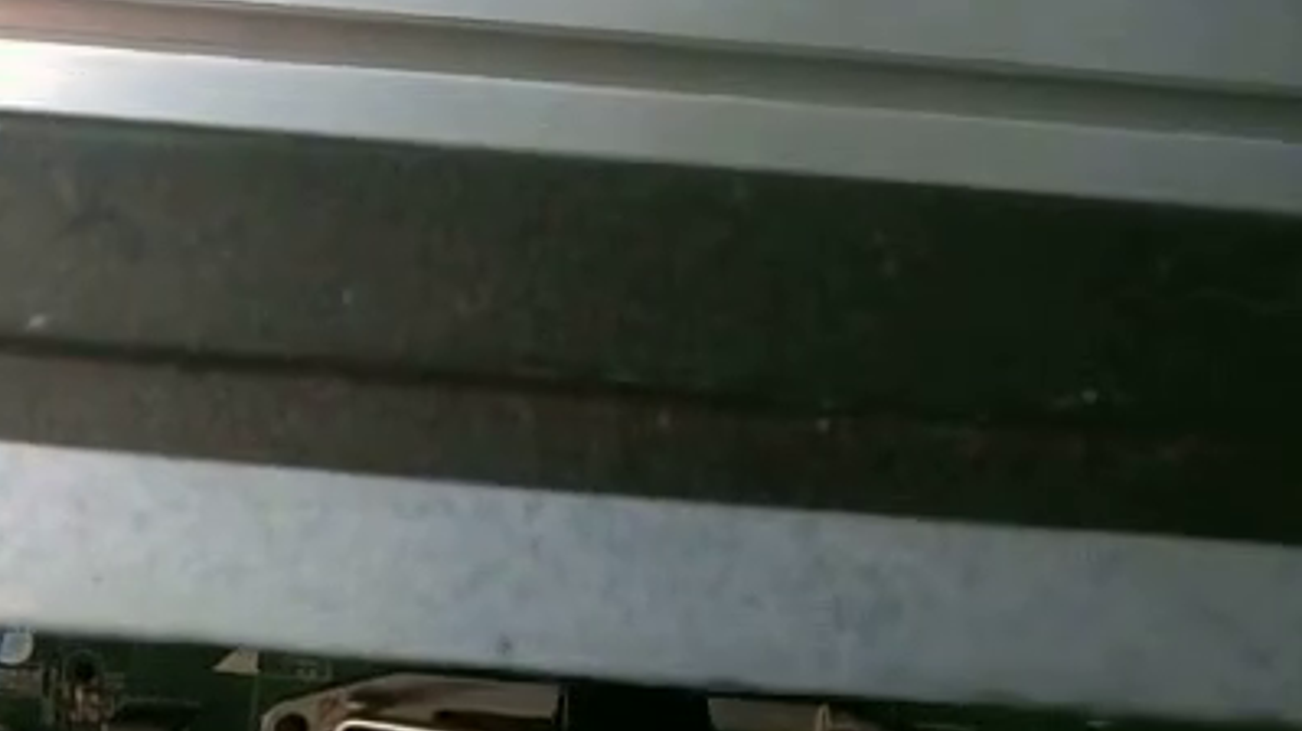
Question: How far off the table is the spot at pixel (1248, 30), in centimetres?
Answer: 0.0 centimeters

